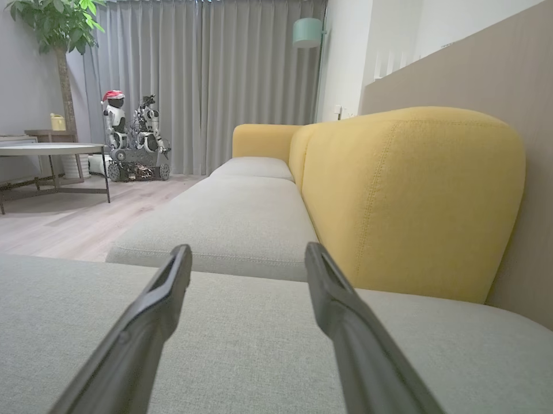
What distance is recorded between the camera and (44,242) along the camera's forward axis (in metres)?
1.378

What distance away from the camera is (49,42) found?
8.951ft

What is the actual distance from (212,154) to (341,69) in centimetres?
200.2

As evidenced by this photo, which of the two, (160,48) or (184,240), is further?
(160,48)

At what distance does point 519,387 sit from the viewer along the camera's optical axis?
0.301 meters

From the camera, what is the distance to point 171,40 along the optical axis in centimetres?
348.9

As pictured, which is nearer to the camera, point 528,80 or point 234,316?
point 234,316

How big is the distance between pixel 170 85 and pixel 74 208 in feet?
7.310

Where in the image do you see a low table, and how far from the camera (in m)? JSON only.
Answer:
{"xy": [45, 151], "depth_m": 1.809}

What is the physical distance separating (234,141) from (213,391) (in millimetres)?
2920

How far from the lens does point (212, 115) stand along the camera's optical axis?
3.696 meters

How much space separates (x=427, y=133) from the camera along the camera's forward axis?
1.815 ft

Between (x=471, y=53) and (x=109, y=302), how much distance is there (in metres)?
1.032

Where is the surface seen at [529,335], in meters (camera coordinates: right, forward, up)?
(0.359, 0.414, -0.183)

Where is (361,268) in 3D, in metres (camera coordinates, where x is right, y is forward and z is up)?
(0.179, 0.618, -0.133)

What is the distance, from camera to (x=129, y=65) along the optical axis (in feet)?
11.578

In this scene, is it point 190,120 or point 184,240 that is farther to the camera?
point 190,120

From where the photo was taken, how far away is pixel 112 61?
3.511 meters
